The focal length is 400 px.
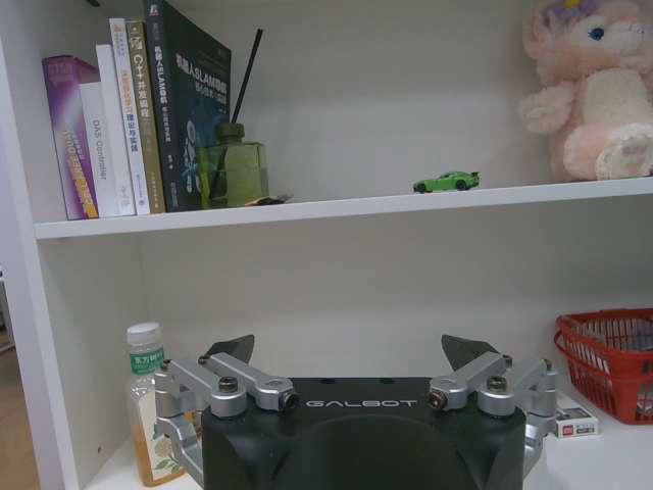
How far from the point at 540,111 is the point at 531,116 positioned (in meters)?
0.01

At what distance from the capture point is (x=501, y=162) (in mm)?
675

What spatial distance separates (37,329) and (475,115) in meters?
0.70

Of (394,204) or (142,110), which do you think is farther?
(142,110)

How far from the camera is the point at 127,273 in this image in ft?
2.18

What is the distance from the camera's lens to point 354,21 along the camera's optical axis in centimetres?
64.8

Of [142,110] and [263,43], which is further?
[263,43]

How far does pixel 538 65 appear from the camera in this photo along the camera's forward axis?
0.59 meters

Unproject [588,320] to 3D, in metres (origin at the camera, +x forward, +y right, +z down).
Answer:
(0.700, 0.455, 0.120)

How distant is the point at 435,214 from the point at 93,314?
1.810 feet

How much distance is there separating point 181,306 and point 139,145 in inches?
12.68

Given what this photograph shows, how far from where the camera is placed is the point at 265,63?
2.170ft

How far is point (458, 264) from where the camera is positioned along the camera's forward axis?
2.301 ft

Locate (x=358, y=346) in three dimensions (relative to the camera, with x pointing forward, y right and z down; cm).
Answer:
(72.6, 5.5, 17.1)

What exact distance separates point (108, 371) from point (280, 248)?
0.32 meters

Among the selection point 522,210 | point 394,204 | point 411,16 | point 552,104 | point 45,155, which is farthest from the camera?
point 522,210

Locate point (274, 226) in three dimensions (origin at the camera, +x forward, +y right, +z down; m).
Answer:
(0.699, -0.092, -0.044)

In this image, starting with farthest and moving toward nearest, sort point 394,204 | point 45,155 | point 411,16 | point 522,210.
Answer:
point 522,210
point 411,16
point 45,155
point 394,204

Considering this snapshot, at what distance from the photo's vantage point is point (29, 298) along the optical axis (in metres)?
0.50

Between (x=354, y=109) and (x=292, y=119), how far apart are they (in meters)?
0.10

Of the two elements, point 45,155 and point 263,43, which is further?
point 263,43

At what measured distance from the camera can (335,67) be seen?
2.165 ft

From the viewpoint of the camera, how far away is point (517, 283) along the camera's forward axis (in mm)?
704
